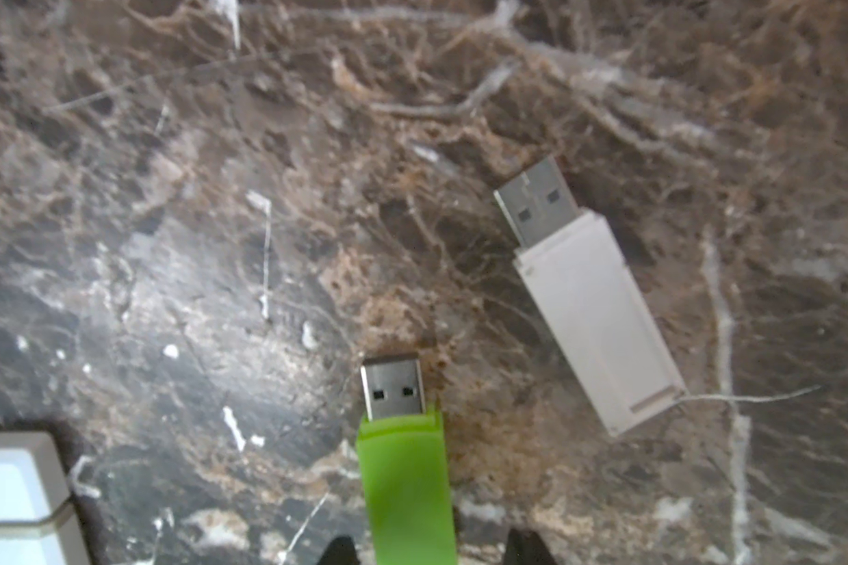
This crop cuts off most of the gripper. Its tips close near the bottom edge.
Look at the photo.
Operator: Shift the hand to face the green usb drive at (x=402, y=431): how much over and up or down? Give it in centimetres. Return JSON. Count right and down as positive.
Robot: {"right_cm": -0.7, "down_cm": -2.3}
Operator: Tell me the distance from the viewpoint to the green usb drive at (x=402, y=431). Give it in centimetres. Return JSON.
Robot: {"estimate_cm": 9.4}
